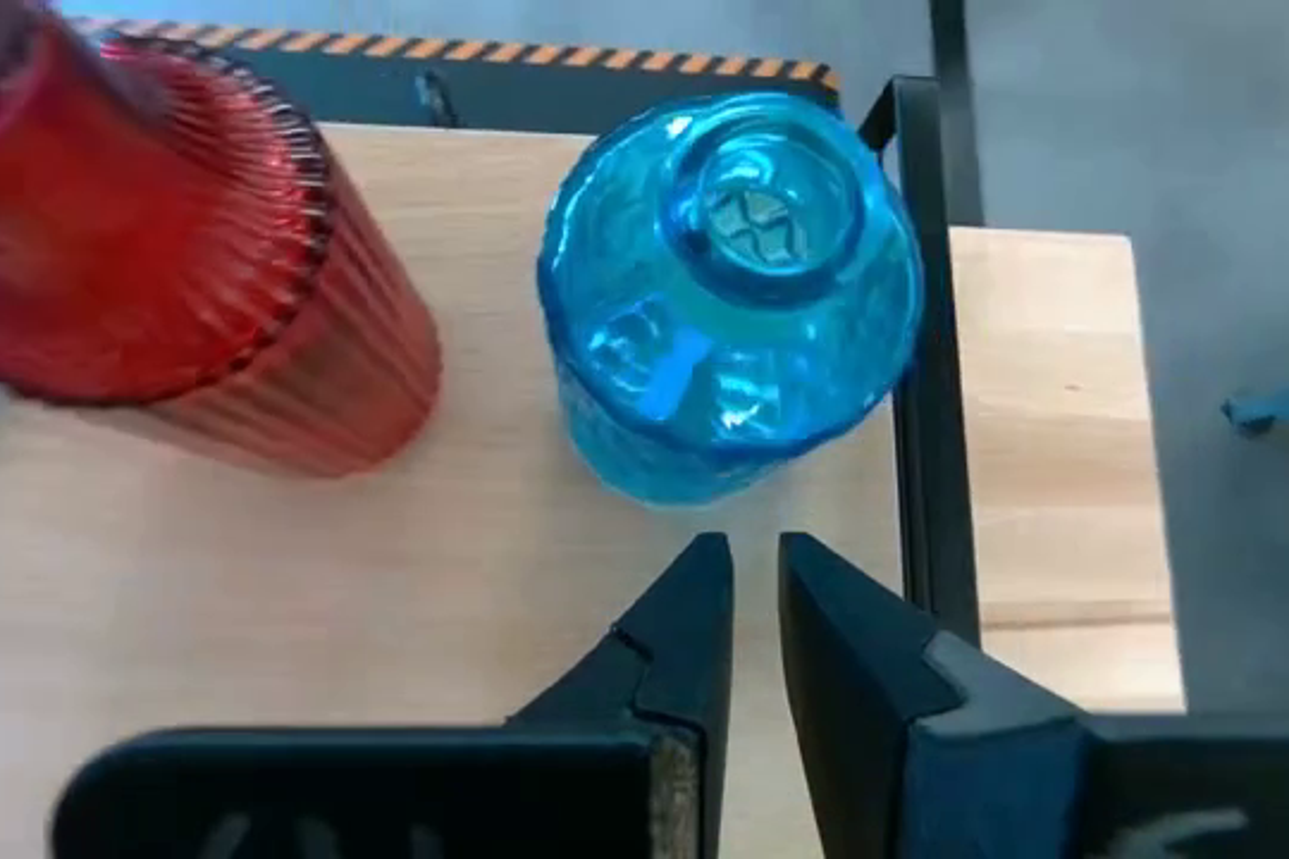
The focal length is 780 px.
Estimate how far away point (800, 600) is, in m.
0.090
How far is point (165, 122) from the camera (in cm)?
9.7
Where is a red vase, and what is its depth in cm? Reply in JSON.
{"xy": [156, 270], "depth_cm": 9.8}
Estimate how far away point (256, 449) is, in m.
0.145
